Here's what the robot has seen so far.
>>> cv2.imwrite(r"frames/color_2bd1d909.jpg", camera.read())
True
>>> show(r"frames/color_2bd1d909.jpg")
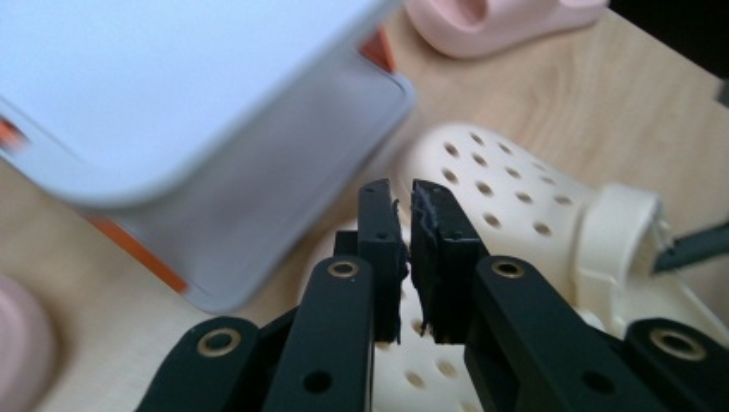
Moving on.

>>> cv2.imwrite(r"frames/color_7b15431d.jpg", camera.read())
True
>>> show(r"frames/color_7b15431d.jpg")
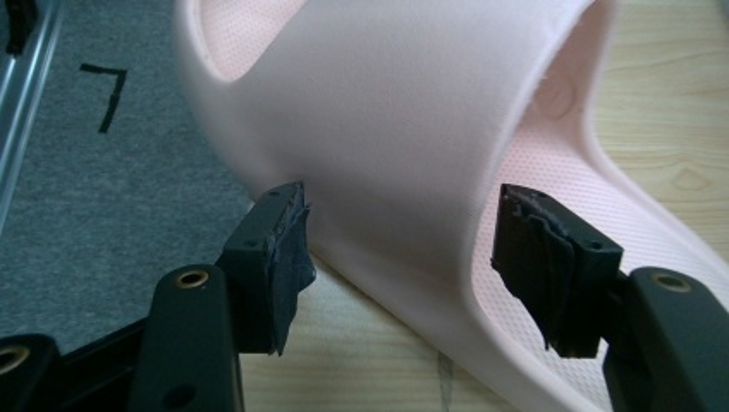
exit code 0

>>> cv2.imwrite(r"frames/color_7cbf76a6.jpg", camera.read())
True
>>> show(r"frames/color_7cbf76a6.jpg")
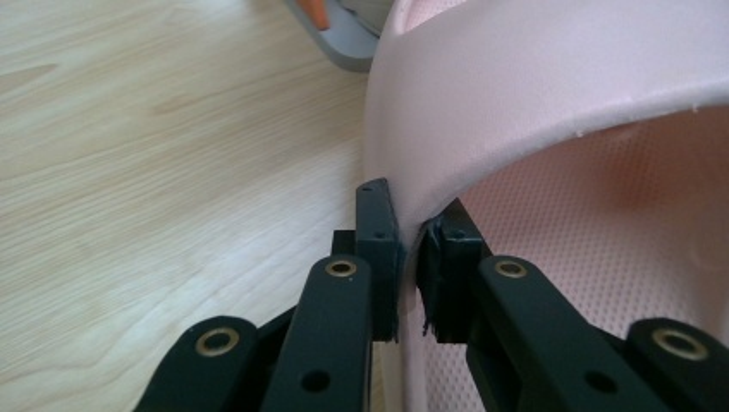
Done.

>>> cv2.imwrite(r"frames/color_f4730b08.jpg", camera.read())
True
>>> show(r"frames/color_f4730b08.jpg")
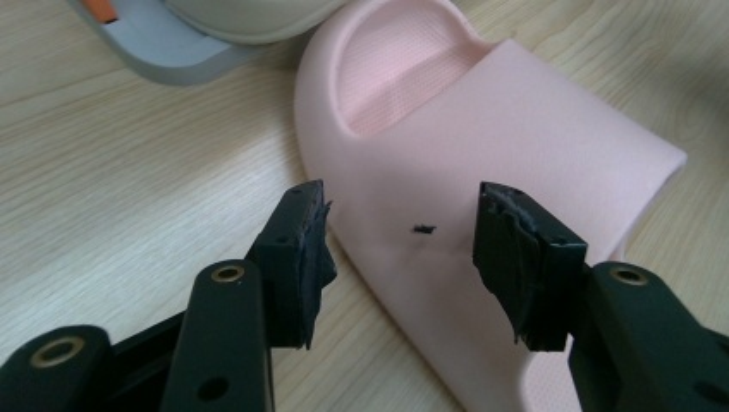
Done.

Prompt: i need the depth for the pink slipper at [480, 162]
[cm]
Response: 12

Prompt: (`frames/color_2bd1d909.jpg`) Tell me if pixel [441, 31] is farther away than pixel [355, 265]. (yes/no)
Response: yes

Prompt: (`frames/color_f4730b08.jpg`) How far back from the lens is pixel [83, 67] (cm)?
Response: 14

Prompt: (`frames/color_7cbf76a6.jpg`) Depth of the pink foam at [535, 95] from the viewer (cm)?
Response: 8

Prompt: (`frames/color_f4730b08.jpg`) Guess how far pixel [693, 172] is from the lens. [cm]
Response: 25

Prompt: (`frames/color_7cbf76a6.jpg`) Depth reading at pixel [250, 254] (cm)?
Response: 18

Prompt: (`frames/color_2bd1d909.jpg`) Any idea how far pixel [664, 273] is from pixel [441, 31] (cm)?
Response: 25

